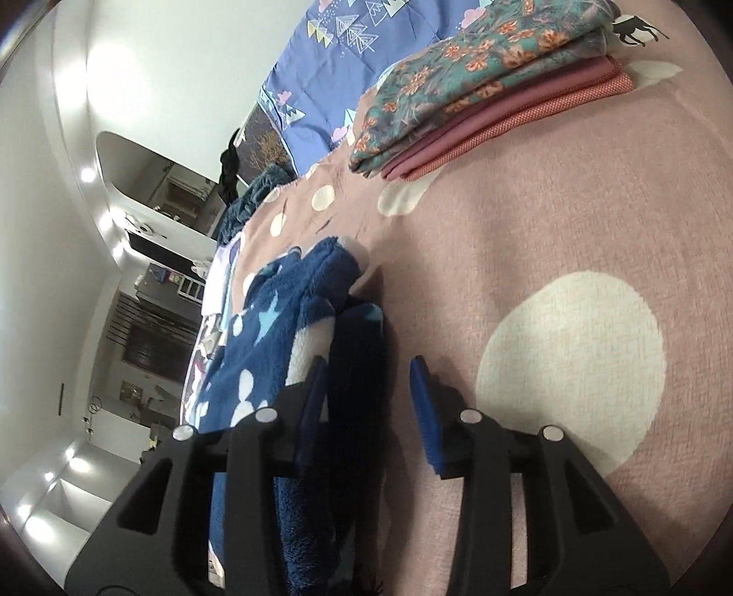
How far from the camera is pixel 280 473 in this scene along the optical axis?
0.203ft

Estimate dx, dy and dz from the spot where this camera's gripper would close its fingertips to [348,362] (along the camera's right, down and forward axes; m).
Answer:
(-0.010, -0.003, 0.003)

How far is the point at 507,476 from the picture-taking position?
51 millimetres

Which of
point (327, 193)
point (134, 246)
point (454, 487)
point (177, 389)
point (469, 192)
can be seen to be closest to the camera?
point (454, 487)

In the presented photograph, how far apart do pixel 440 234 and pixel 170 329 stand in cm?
506.7

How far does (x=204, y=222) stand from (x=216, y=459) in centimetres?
418.8

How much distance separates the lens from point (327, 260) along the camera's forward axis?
5.98 inches

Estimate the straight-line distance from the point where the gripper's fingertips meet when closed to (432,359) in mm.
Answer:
31

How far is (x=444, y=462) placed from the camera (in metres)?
0.061

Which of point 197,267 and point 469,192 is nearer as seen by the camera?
point 469,192

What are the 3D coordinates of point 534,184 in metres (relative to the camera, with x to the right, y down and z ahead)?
(0.076, -0.048, 0.104)

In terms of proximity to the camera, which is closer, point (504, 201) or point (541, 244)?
point (541, 244)

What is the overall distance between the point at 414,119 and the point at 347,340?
13.7 centimetres

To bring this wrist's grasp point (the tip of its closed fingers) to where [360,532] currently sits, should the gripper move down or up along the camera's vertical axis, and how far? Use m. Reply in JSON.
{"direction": "down", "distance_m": 0.083}

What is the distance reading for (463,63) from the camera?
12.1 centimetres

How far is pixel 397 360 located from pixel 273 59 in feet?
4.367

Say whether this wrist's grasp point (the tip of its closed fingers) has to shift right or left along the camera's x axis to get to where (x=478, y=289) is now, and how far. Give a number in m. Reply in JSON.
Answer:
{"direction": "right", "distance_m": 0.045}

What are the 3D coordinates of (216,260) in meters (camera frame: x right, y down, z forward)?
(-0.658, -0.136, 1.106)

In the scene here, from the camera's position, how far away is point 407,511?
0.091 m

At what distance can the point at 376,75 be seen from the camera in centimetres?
67.0

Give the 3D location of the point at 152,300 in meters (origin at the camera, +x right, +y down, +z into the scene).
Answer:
(-3.470, 0.148, 3.610)

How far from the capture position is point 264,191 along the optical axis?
3.682ft

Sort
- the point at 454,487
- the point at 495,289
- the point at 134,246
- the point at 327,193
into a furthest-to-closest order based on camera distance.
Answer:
the point at 134,246 > the point at 327,193 > the point at 495,289 > the point at 454,487

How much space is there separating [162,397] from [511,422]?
5.246 metres

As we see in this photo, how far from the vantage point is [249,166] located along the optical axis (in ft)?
4.116

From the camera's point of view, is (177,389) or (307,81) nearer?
(307,81)
